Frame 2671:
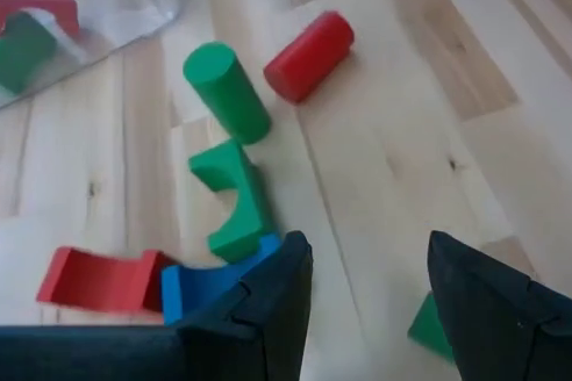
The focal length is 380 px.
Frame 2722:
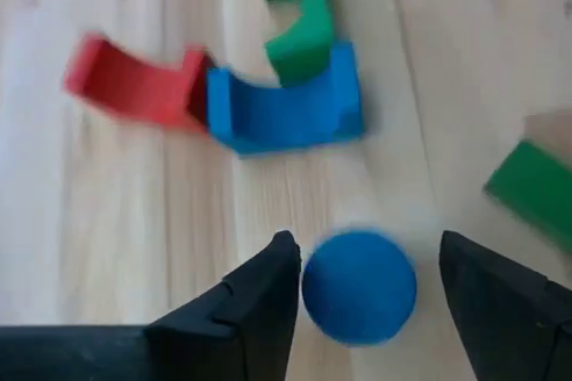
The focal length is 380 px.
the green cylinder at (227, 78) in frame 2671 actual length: 64 mm.
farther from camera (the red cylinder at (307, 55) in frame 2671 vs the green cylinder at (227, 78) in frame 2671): The red cylinder.
